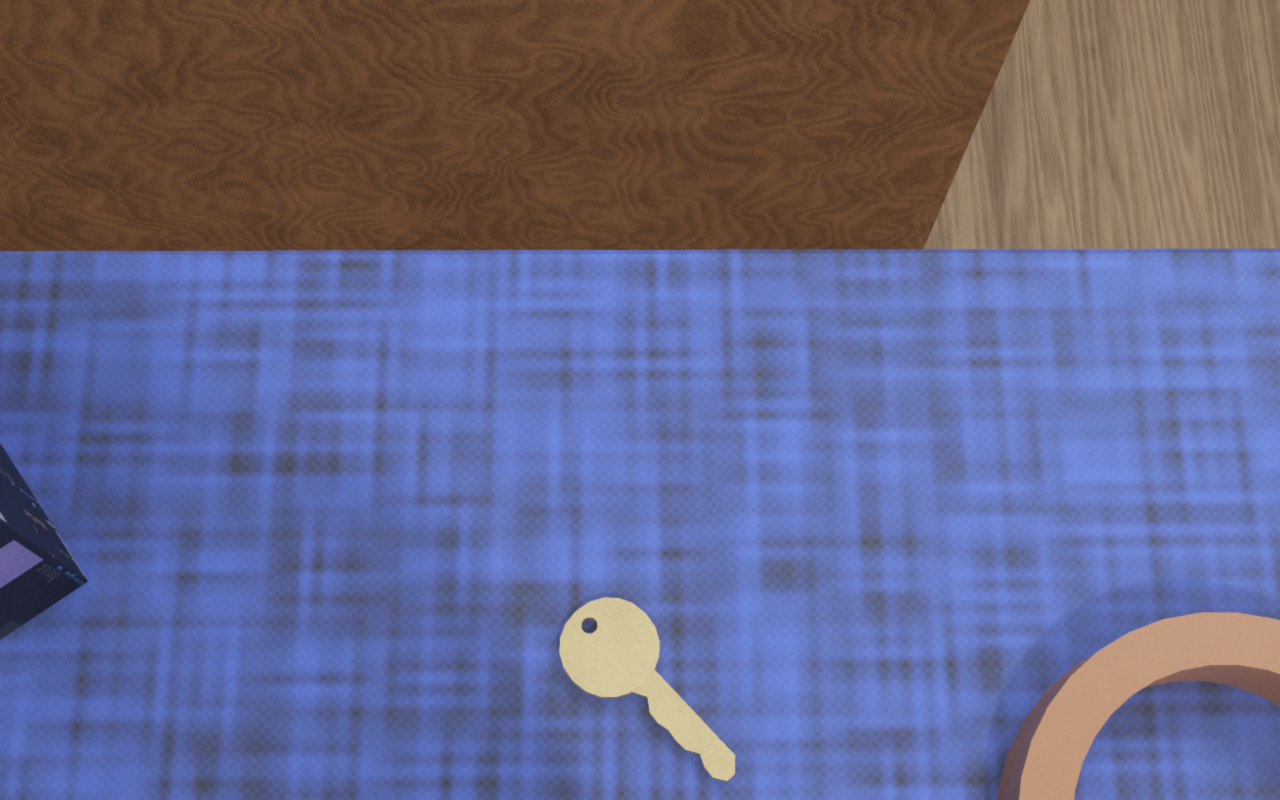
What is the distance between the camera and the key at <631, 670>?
40.1 cm
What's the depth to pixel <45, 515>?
41.3 cm
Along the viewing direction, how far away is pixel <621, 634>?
40.3 cm
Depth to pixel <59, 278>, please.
43.5 cm
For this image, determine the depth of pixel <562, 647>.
40.2 cm
